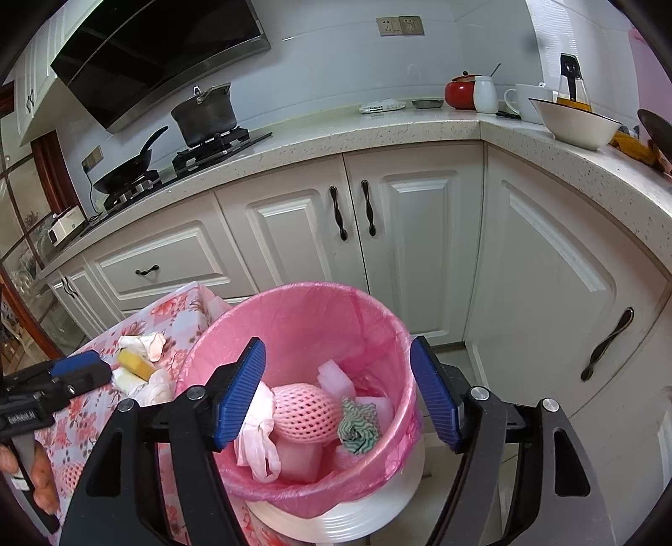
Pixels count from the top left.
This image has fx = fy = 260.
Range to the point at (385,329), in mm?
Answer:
about 248 mm
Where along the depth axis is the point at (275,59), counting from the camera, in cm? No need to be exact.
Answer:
about 72 cm
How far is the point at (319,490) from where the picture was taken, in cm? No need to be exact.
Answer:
about 13 cm
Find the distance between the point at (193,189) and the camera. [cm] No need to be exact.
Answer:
about 48 cm
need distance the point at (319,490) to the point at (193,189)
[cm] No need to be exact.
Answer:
about 57 cm
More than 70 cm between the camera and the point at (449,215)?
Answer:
no
